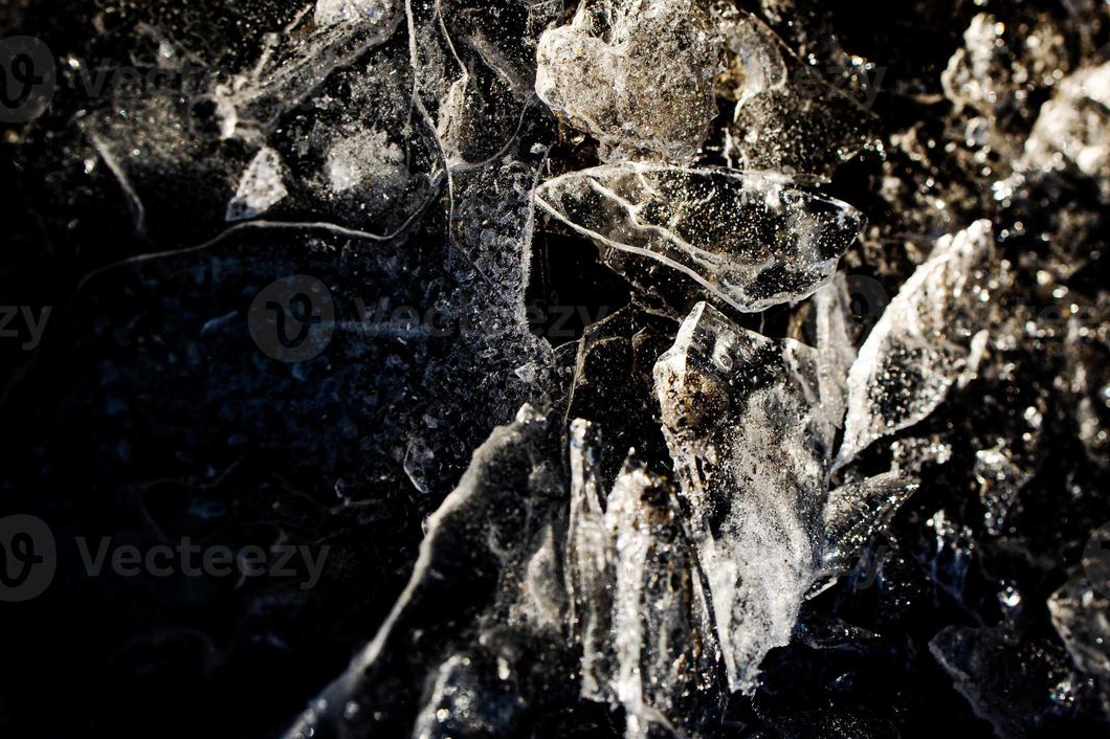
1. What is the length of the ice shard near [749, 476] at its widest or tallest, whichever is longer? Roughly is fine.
About 0.07 m.
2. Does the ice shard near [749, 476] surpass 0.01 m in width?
Yes.
